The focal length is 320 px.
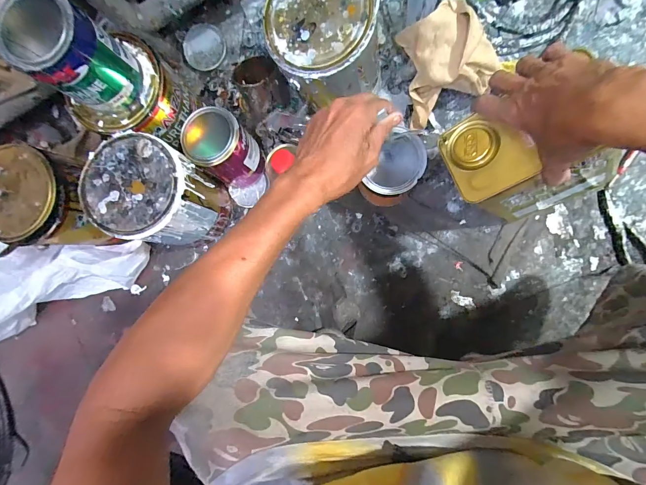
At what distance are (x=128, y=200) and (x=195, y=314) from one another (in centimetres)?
33.5

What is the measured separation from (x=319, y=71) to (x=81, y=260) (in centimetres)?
60.7

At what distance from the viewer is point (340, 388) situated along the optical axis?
304mm

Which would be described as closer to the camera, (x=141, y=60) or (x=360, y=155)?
(x=360, y=155)

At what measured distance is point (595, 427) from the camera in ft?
0.925

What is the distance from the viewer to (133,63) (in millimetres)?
481

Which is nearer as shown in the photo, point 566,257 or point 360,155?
point 360,155

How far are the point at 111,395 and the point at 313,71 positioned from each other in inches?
17.18

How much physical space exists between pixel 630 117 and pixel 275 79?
49.6 centimetres

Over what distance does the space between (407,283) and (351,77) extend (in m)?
0.384

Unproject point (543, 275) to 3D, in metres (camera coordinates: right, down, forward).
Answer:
(0.420, 0.064, 0.607)

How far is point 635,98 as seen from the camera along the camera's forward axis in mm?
221

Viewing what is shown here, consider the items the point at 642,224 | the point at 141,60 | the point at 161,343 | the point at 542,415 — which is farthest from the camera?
the point at 642,224

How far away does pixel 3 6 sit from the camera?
1.226 feet

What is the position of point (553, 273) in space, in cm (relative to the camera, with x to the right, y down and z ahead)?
(43.7, 6.0, 60.6)

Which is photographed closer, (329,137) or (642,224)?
(329,137)

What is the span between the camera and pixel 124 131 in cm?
50.4

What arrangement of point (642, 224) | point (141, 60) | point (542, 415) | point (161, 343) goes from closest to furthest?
point (161, 343) < point (542, 415) < point (141, 60) < point (642, 224)

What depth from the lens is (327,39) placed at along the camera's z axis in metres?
0.440

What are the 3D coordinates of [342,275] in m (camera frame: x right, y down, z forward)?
(0.040, 0.067, 0.651)

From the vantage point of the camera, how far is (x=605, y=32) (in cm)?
58.6

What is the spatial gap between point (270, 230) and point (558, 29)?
68.4 cm

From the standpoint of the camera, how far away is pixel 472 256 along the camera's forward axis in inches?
23.88
